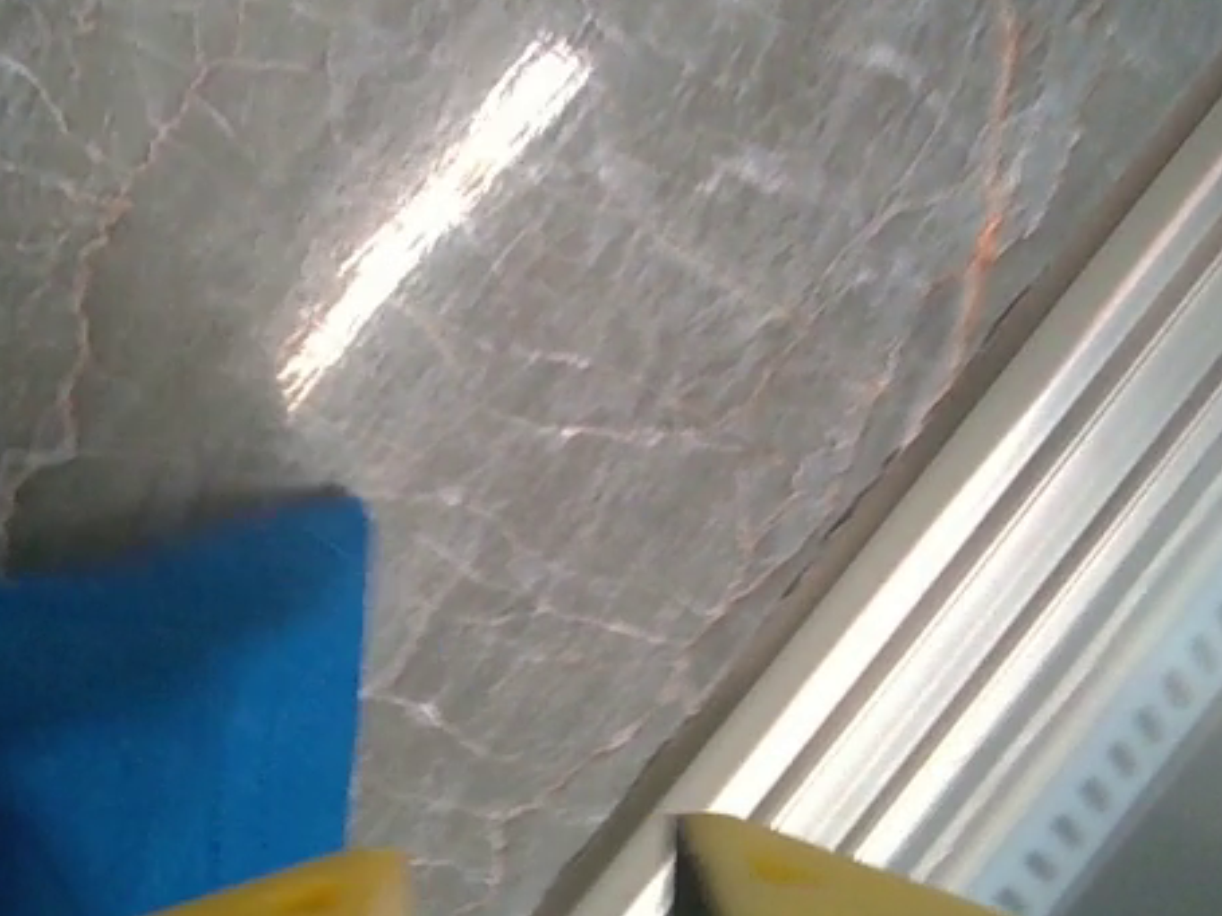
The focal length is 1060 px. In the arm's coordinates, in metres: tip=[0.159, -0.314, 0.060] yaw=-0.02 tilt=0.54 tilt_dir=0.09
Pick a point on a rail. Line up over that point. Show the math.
Rail: pixel (1019, 530)
Going straight down, the gripper lands at: (354, 647)
Error right in the image ≈ 0.132 m
Error up in the image ≈ -0.020 m (measured parallel to the ground, though from here the point appears above the landing spot)
Image right, in the arm's axes = (cos(yaw), sin(yaw)) = (cos(-0.02), sin(-0.02)) = (1.000, -0.020)
Image up, in the arm's axes = (-sin(yaw), cos(yaw)) = (0.020, 1.000)
Move = error right × image right + error up × image up = 0.132 × (1.000, -0.020) + (-0.020) × (0.020, 1.000) = (0.132, -0.023) m
Target = tip + move = (0.159, -0.314) + (0.132, -0.023) = (0.291, -0.337) m
Distance to move = √(0.132² + (-0.023)²) = 0.134 m
Already lined up (within 0.02 m)? 0.134 ≥ 0.02, so no
